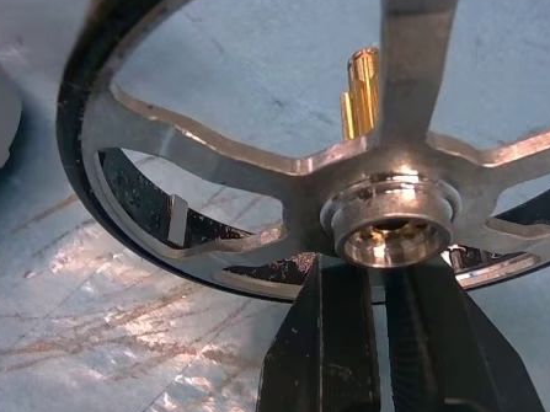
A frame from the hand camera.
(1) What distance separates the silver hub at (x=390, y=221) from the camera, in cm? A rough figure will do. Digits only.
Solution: 7
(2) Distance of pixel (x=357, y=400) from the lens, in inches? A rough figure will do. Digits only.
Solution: 2
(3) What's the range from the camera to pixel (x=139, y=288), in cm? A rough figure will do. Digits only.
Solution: 13
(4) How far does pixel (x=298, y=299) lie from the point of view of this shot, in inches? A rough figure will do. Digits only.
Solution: 3
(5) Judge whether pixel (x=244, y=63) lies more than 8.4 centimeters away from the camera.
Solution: yes
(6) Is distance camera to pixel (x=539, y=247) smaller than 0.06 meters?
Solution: no
